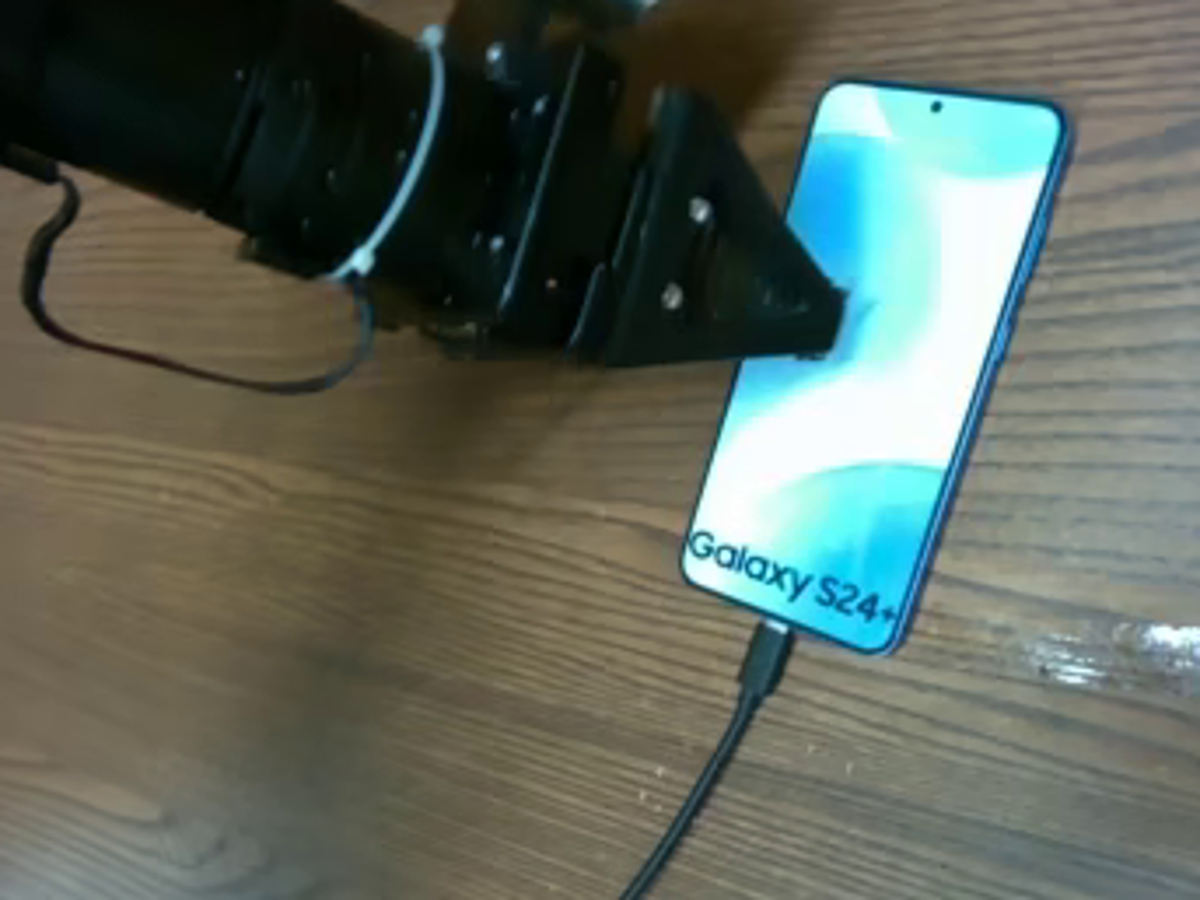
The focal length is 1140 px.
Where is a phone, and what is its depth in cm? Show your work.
Pixel: (928, 180)
Opposite edges: (791, 621), (955, 93)
Size in pixels = √((955 − 791)² + (621 − 93)²) = 553 px
Actual size ≈ 15.5 cm
Depth = focal length × actual size / size in pixels = 1140 × 15.5 / 553 = 32.0 cm
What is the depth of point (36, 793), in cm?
56.4
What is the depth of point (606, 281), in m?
0.260
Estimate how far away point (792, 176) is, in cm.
34.8
